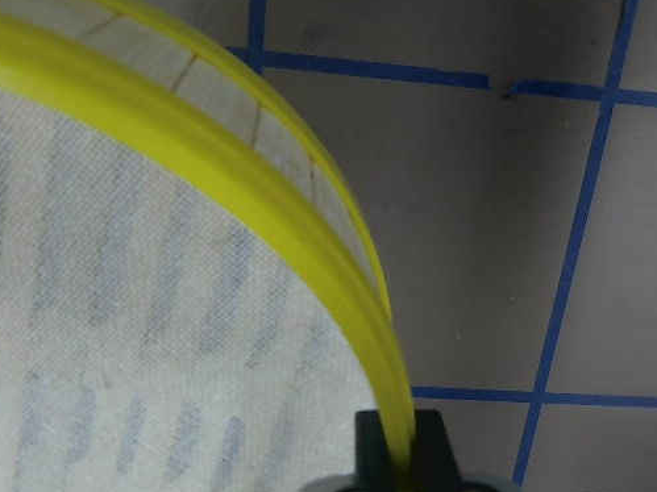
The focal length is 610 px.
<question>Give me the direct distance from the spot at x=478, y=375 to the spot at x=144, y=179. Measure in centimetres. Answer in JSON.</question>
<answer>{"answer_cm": 37.5}</answer>
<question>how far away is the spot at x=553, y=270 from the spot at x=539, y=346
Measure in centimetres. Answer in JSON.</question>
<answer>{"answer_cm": 6.4}</answer>
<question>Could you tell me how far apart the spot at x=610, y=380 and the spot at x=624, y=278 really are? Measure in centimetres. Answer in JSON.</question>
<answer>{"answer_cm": 9.0}</answer>
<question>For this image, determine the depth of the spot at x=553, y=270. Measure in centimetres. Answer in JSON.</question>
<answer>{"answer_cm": 44.5}</answer>
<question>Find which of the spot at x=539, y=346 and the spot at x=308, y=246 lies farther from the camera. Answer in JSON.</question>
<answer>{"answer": "spot at x=539, y=346"}</answer>
